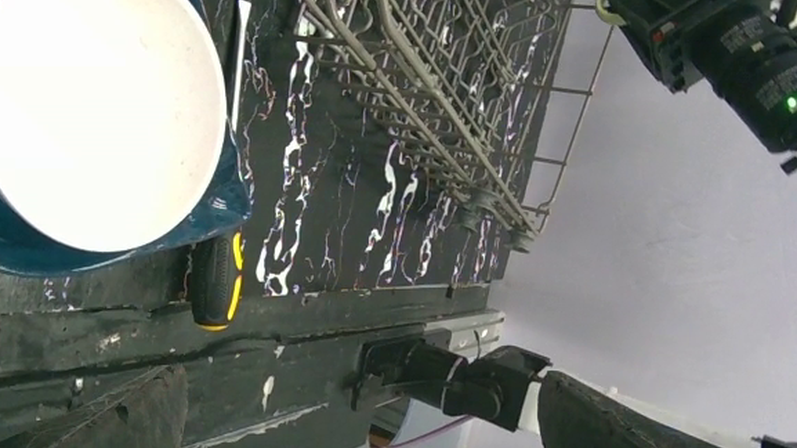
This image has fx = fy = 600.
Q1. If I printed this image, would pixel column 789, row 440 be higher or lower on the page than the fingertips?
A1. In the image, pixel column 789, row 440 appears lower than the fingertips.

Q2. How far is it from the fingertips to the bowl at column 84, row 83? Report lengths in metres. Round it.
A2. Looks like 0.16 meters.

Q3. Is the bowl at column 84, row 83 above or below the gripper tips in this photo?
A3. In the photo, the bowl at column 84, row 83 is above the gripper tips.

